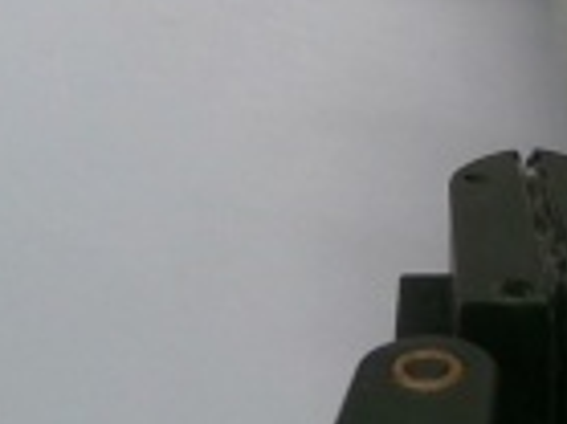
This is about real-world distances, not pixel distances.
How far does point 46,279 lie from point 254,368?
58 mm

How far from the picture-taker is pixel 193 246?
0.202m

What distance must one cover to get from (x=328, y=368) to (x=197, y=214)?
53mm

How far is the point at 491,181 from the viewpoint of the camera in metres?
0.107

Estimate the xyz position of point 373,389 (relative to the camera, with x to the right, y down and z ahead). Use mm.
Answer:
(7, 14, 71)

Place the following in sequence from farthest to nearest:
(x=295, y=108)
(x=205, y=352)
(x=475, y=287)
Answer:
1. (x=295, y=108)
2. (x=205, y=352)
3. (x=475, y=287)

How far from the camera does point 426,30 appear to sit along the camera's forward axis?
21.5 centimetres

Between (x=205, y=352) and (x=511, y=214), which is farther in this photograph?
(x=205, y=352)

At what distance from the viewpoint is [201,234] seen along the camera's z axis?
0.204 m

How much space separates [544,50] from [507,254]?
12.7 centimetres

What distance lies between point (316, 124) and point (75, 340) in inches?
2.77

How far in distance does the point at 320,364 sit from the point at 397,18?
0.093m

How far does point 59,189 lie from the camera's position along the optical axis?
226mm

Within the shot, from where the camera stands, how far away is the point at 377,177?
0.195 m

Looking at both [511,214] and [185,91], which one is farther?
[185,91]

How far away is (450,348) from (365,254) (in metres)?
0.111

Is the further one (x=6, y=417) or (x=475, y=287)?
(x=6, y=417)

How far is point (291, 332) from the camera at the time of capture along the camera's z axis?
0.597ft

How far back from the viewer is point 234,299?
19.1 centimetres

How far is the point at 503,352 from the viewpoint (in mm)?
79

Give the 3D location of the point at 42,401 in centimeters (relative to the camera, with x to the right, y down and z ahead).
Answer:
(-4.7, 3.8, 19.4)

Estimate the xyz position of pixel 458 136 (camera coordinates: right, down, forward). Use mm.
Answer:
(39, -17, 194)

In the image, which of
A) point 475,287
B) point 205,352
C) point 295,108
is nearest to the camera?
point 475,287
